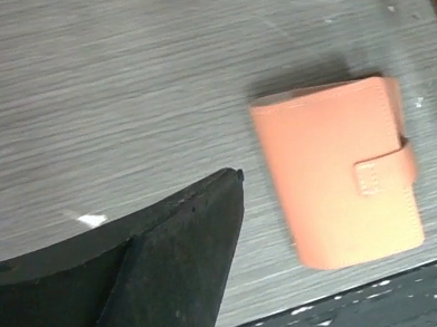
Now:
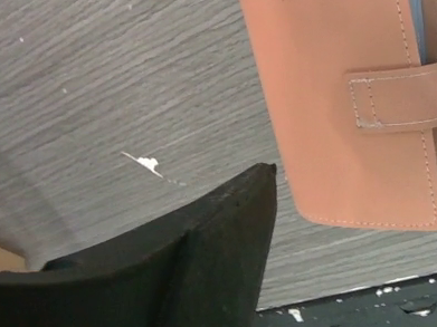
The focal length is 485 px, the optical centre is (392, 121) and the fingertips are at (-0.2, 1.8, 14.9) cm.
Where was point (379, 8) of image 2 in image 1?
[376, 120]
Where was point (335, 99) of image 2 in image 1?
[346, 181]
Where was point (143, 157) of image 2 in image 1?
[89, 215]
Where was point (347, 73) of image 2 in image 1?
[355, 163]
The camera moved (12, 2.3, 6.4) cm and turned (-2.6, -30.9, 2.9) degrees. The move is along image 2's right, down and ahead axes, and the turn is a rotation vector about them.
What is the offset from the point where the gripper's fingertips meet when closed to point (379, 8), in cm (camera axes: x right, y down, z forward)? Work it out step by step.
Same point in image 1: (376, 120)
Lens distortion: small
Without the rotation = (376, 120) rotated by (2.6, 30.9, -2.9) degrees = (660, 89)
Shift in x = 660 - 379 = 281 px
Pixels from centre = 660 - 392 = 268 px
Depth = (focal length * move right - pixels from centre * move ahead) / shift = (485 * 12 - 268 * 6.4) / 281 = (5820 - 1715.2) / 281 = 4104.8 / 281 = 14.6 cm
Right of the camera = (x - centre x) * depth / focal length = (379 - 392) * 14.6 / 485 = -0.4 cm
Down from the camera = (y - centre y) * depth / focal length = (8 - 121) * 14.6 / 485 = -3.4 cm
Offset = (right, down, depth) - fingertips = (-0.4, -3.4, 14.6) - (-0.2, 1.8, 14.9) = (-0.2, -5.2, -0.3) cm
Between the fingers? no
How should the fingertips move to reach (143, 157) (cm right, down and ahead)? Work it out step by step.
Same point in image 1: (89, 215)
Lens distortion: small
Without the rotation = (89, 215) rotated by (2.6, 30.9, -2.9) degrees = (387, 186)
Shift in x = 387 - 143 = 244 px
Pixels from centre = 387 - 392 = -5 px
Depth = (focal length * move right - pixels from centre * move ahead) / shift = (485 * 12 - (-5) * 6.4) / 244 = (5820 - (-32)) / 244 = 5852 / 244 = 24.0 cm
Right of the camera = (x - centre x) * depth / focal length = (143 - 392) * 24.0 / 485 = -12.3 cm
Down from the camera = (y - centre y) * depth / focal length = (157 - 121) * 24.0 / 485 = 1.8 cm
Offset = (right, down, depth) - fingertips = (-12.3, 1.8, 24.0) - (-0.2, 1.8, 14.9) = (-12.1, 0.0, 9.1) cm
Between the fingers? no
